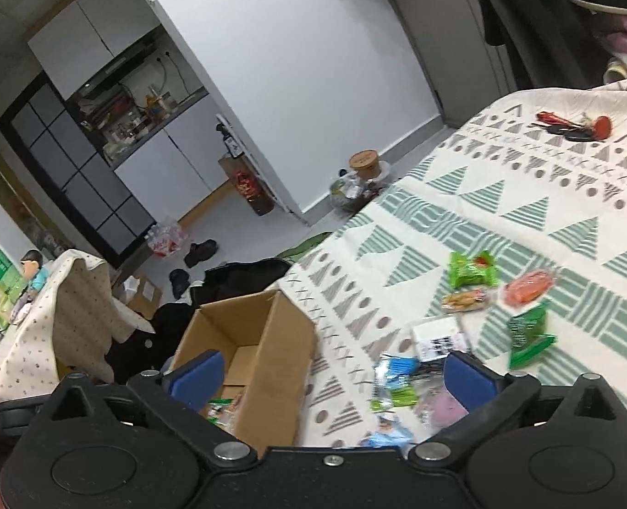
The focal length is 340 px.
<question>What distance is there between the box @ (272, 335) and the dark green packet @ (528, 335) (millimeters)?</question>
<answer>255 millimeters</answer>
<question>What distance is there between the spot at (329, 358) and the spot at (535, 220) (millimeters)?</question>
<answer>315 millimeters</answer>
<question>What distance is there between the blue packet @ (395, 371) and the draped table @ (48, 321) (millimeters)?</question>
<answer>593 millimeters</answer>
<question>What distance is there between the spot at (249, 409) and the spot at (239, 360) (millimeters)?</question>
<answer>190 millimeters</answer>
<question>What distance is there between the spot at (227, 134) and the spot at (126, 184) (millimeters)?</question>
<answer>1144 millimeters</answer>
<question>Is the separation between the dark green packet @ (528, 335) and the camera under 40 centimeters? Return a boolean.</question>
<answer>True</answer>
